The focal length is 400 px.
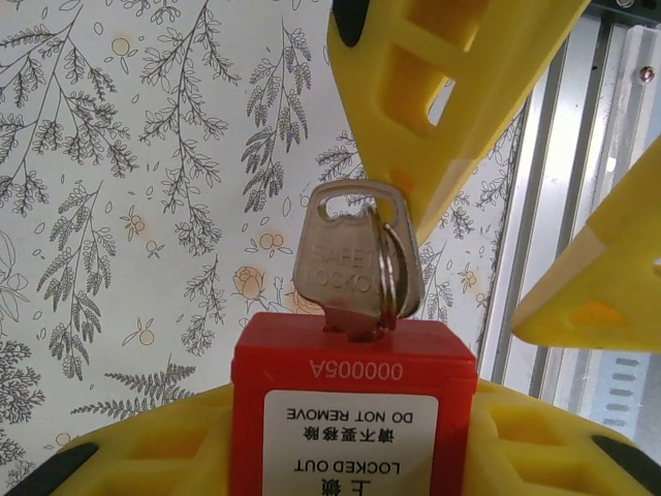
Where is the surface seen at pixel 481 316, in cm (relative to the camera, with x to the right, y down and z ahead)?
(9.5, 4.4, 25.9)

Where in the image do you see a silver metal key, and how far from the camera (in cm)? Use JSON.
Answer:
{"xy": [349, 258], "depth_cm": 6.7}

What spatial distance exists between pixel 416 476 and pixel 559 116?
0.262 m

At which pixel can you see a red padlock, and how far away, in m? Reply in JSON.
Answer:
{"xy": [351, 403], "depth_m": 0.061}

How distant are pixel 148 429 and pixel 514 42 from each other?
0.082m

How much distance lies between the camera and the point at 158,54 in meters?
0.218

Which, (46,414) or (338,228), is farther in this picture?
(46,414)

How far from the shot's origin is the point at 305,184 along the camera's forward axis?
235mm

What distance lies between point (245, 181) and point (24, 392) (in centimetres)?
16.9

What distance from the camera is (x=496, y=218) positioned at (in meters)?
0.256

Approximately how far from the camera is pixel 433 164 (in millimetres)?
61

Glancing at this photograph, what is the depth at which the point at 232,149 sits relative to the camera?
22.8 cm

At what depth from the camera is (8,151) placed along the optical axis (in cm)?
21.0

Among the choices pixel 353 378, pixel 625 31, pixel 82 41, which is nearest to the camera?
pixel 353 378

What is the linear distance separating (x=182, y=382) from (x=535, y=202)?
9.64 inches

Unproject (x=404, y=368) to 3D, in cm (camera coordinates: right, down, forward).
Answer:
(1.1, 1.8, 6.1)

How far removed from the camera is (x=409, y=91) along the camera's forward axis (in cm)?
6.9

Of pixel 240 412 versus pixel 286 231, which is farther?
pixel 286 231

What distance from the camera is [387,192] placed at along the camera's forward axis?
0.220 feet
